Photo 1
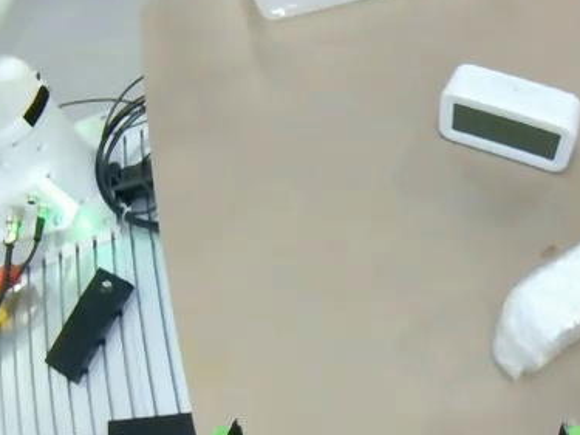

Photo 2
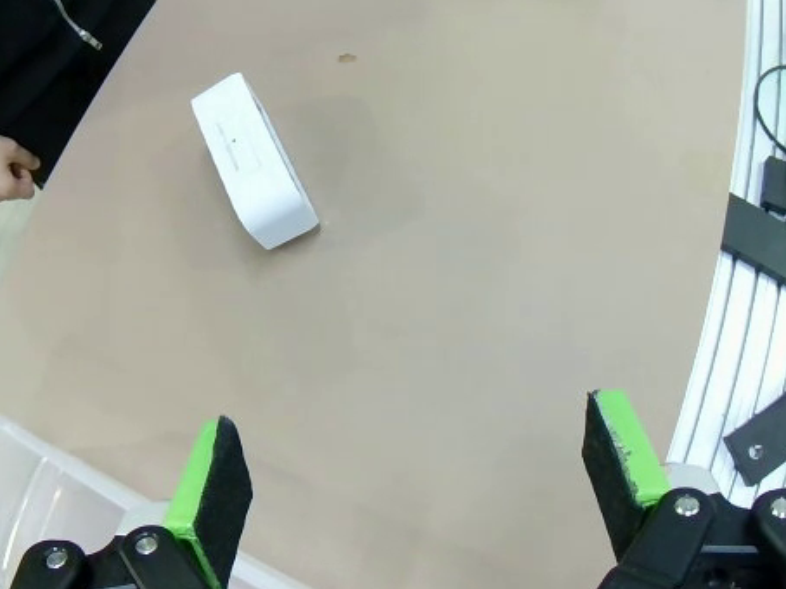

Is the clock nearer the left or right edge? left
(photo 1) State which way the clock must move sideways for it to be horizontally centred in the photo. left
